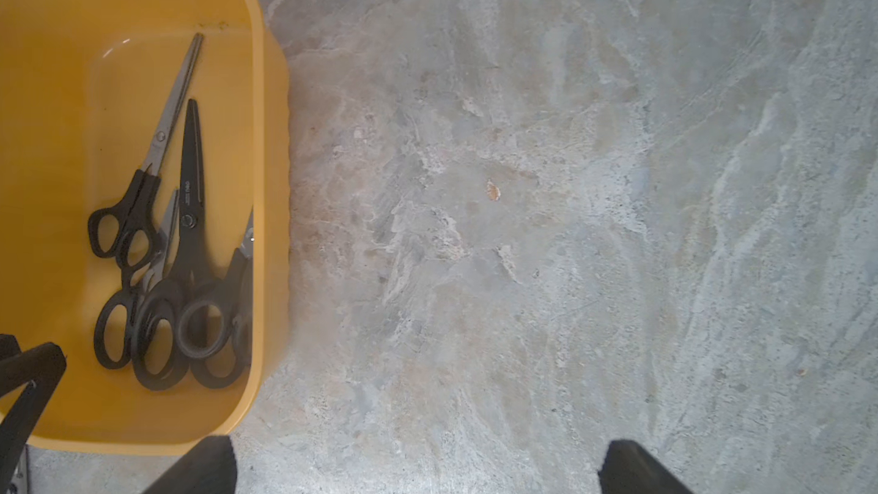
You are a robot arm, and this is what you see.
After spinning the image half a turn, is the scissors seen at x=130, y=210 on the left-hand side?
No.
When the gripper slides sideways to push the scissors seen at x=130, y=210, which side of the gripper trails, right or left, from the camera's view?
Right.
